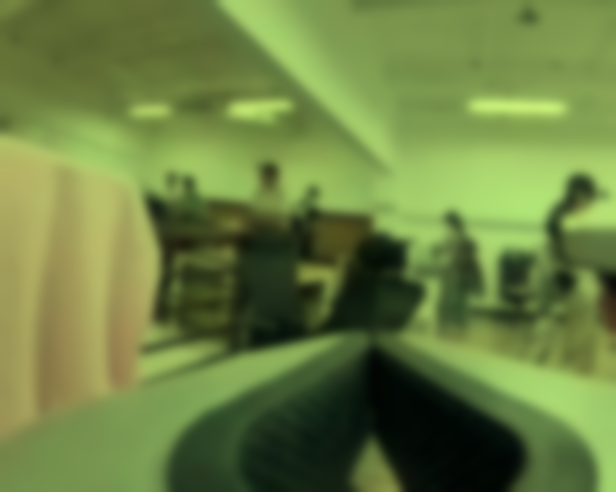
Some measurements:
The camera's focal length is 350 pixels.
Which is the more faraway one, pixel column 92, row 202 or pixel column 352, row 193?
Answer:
Pixel column 352, row 193 is farther.
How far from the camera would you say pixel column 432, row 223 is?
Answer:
That's 5.5 m.
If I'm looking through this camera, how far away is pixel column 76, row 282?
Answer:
Looks like 0.4 m.
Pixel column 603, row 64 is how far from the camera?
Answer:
Roughly 3.2 m.
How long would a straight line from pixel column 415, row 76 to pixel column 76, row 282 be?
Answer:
I'd say 5.2 m.
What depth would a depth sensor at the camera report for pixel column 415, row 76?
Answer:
It's about 4.6 m away.
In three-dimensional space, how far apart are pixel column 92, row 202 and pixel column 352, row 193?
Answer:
~5.6 m
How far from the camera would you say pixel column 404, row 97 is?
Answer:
Estimated at 5.1 m.
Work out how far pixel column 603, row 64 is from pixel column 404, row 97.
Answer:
3.0 m
